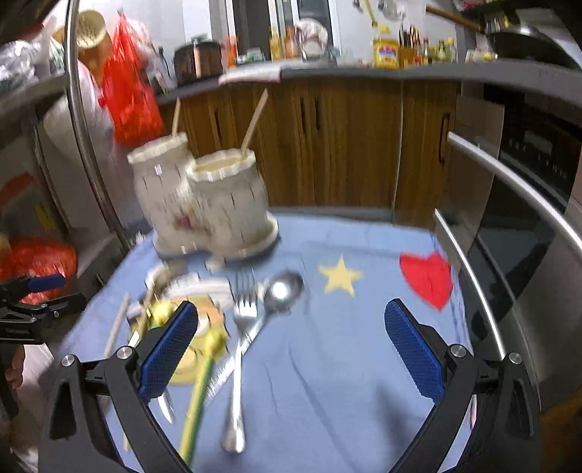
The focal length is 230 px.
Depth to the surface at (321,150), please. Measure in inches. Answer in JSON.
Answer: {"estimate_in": 39.8}
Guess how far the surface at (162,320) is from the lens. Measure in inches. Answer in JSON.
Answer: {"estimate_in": 8.2}
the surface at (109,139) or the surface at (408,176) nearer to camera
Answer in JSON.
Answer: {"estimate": "surface at (109,139)"}
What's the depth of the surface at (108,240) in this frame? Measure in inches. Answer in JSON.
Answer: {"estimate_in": 17.7}
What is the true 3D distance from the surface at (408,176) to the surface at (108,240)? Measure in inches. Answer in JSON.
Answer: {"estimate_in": 41.4}
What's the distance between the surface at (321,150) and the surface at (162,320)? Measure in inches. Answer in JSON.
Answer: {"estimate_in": 38.4}
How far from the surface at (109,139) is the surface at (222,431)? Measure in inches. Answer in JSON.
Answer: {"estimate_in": 36.1}
